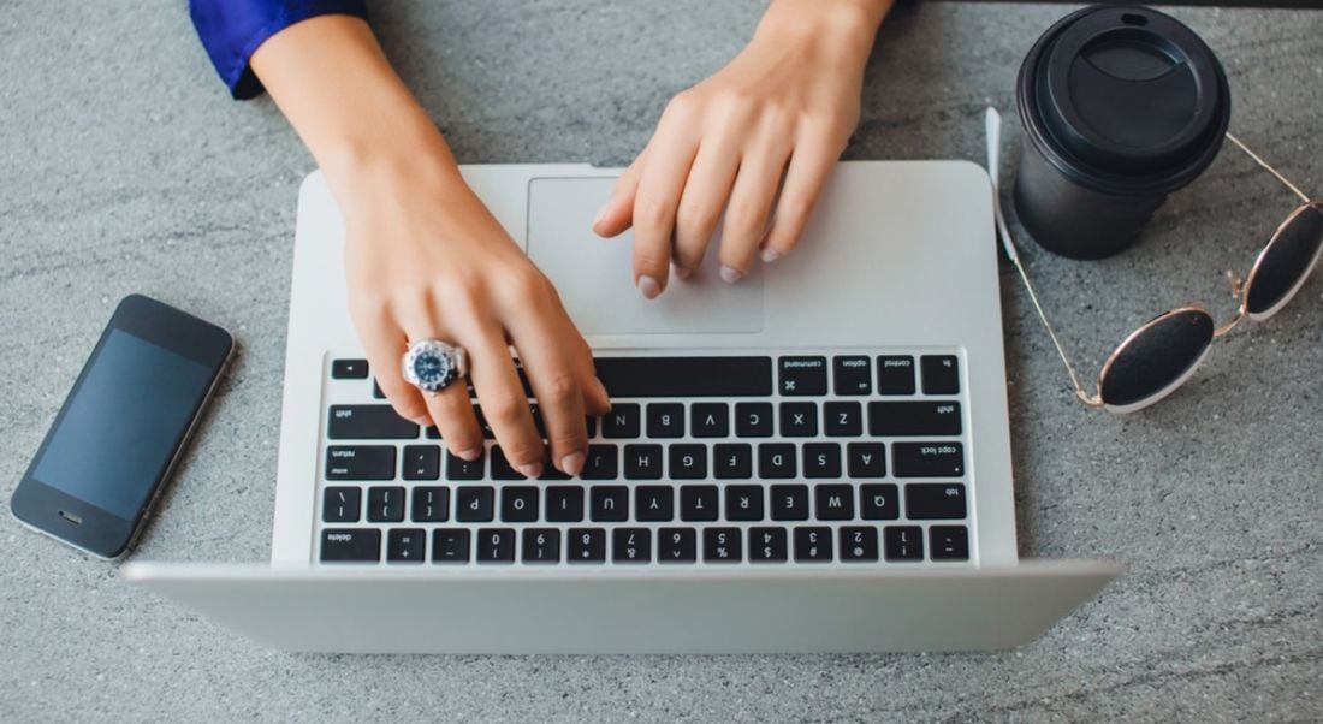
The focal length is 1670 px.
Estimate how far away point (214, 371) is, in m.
0.730
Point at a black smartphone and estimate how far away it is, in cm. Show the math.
Pixel: (123, 426)
Edge pixels: (57, 538), (187, 315)
Apparent size = √((187 − 57)² + (538 − 315)²) = 258 px
Physical size ≈ 11.2 cm
Distance from the camera = focal length × physical size / apparent size = 1670 × 11.2 / 258 = 72.5 cm
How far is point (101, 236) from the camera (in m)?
0.760
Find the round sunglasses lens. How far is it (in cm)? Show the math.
Pixel: (1155, 358)
Edge pixels: (1105, 404), (1208, 315)
Apparent size = √((1208 − 1105)² + (404 − 315)²) = 136 px
Physical size ≈ 5.7 cm
Distance from the camera = focal length × physical size / apparent size = 1670 × 5.7 / 136 = 70.0 cm
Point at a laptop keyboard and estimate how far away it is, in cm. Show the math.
Pixel: (671, 473)
Edge pixels: (321, 494), (962, 451)
Apparent size = √((962 − 321)² + (494 − 451)²) = 642 px
Physical size ≈ 26.6 cm
Distance from the camera = focal length × physical size / apparent size = 1670 × 26.6 / 642 = 69.2 cm
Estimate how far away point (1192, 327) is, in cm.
69.1
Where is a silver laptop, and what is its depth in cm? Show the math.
Pixel: (687, 463)
Edge pixels: (131, 567), (1004, 408)
Apparent size = √((1004 − 131)² + (567 − 408)²) = 887 px
Physical size ≈ 36.8 cm
Distance from the camera = focal length × physical size / apparent size = 1670 × 36.8 / 887 = 69.3 cm
